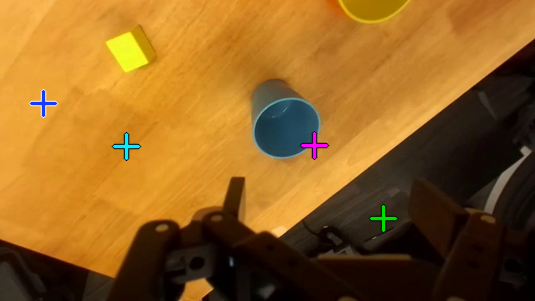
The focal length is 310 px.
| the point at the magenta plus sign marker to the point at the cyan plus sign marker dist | 26.6 cm |
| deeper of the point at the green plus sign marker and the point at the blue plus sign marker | The point at the green plus sign marker |
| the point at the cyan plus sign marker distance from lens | 40.5 cm |
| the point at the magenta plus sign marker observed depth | 46.7 cm |
